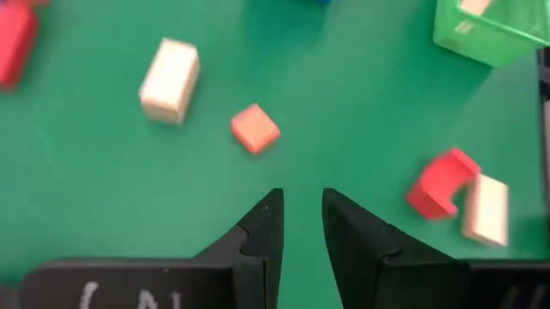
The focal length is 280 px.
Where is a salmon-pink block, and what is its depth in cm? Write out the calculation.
Location: (254, 129)
Edges: (240, 112), (268, 144)
Span in pixels = √((268 - 240)² + (144 - 112)²) = 43 px
Actual span ≈ 3.9 cm
Distance = focal length × actual span / span in pixels = 280 × 3.9 / 43 = 25.4 cm
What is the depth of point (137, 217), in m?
0.215
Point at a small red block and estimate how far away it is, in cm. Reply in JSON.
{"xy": [18, 17], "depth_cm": 23.2}
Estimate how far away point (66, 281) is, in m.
0.035
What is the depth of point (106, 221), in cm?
20.9
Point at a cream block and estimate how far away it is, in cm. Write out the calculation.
Location: (170, 78)
Edges: (156, 119), (182, 42)
Span in pixels = √((182 - 156)² + (119 - 42)²) = 81 px
Actual span ≈ 7.0 cm
Distance = focal length × actual span / span in pixels = 280 × 7.0 / 81 = 24.2 cm
